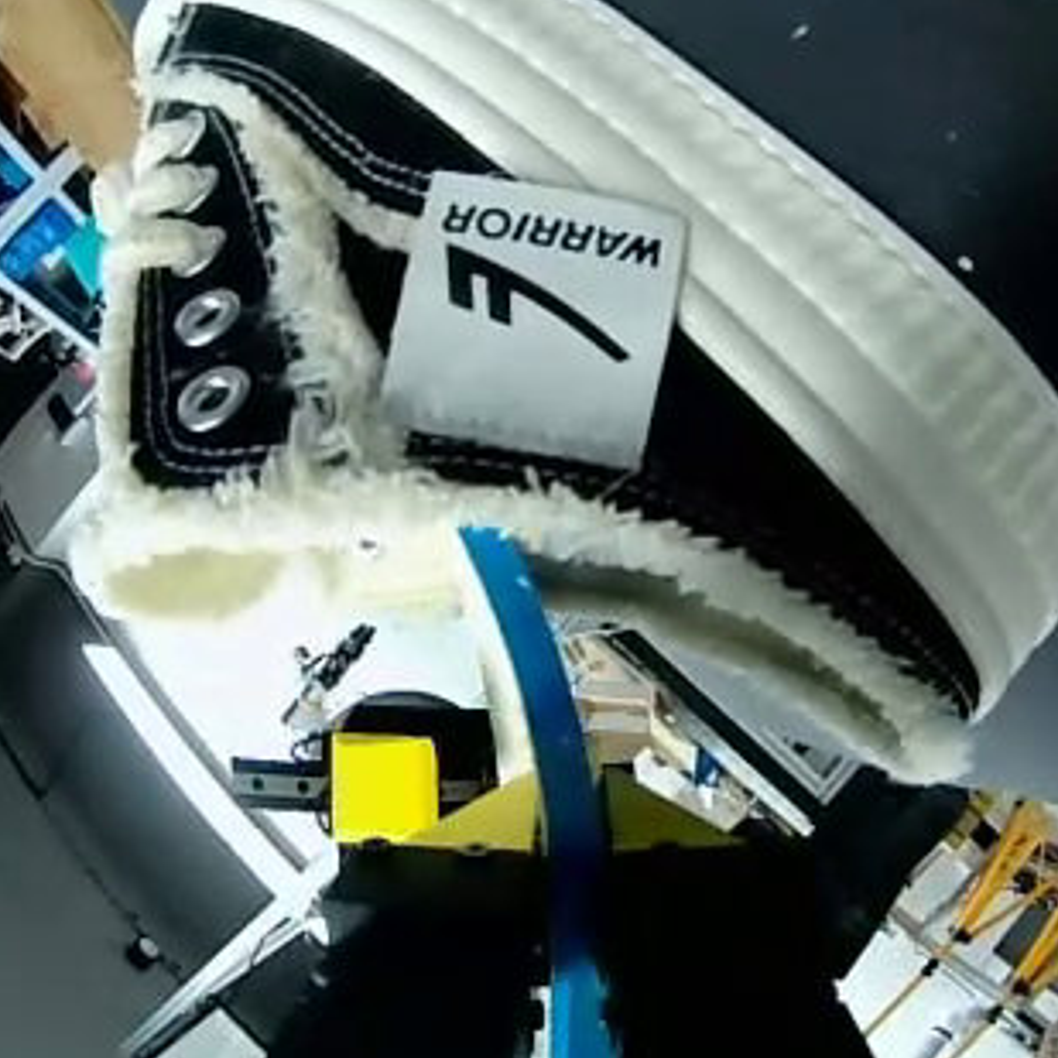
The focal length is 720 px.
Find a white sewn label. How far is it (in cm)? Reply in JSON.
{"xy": [539, 292], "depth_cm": 9.1}
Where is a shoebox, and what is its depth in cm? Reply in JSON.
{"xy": [39, 1], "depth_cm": 47.8}
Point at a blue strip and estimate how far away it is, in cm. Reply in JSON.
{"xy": [576, 1046], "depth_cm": 7.6}
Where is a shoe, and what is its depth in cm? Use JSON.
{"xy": [850, 515], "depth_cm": 8.7}
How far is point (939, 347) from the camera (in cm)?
8.7
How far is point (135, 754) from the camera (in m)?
3.339
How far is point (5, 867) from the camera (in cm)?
249.1
